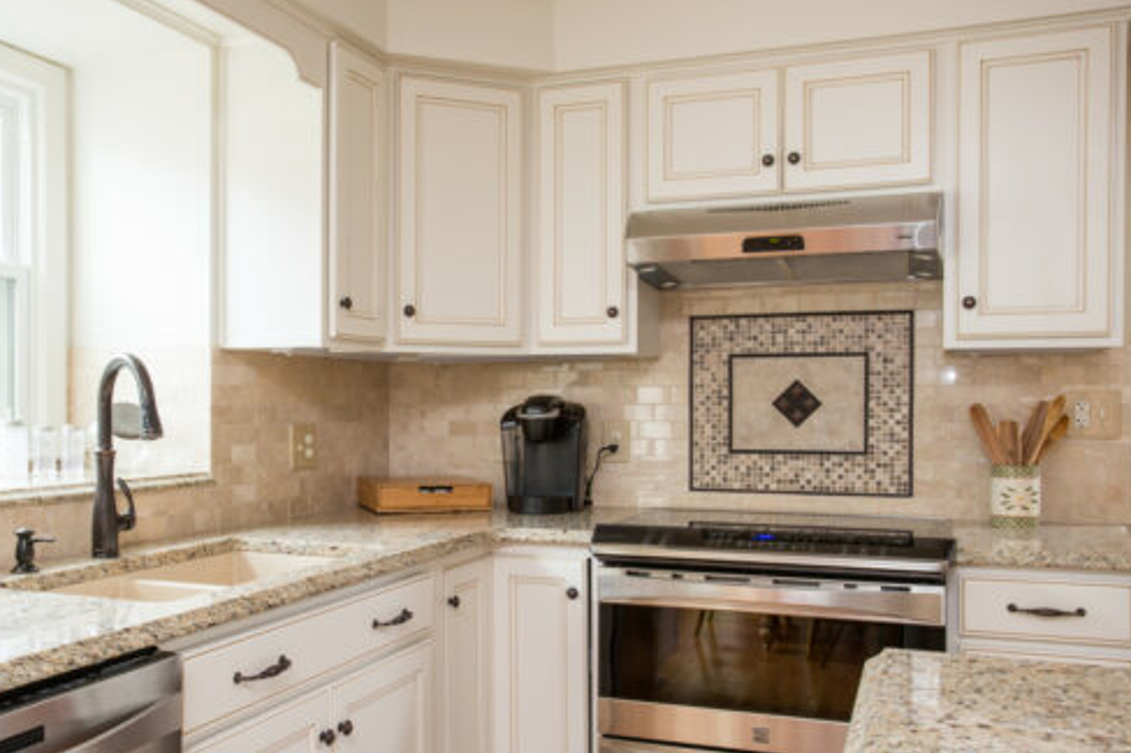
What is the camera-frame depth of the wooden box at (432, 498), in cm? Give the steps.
Opposite edges: (357, 495), (492, 495)
Real size parallel to the image plane: about 40.4 cm
Size in the image = 492 - 357 = 135 px
Focal length: about 990 px
Depth = focal length * real size / size in the image = 990 * 40.4 / 135 = 296.3 cm
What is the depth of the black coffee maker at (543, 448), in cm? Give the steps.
Opposite edges: (543, 395), (543, 515)
Real size parallel to the image plane: about 36.0 cm
Size in the image = 515 - 395 = 120 px
Depth = focal length * real size / size in the image = 990 * 36.0 / 120 = 297.0 cm
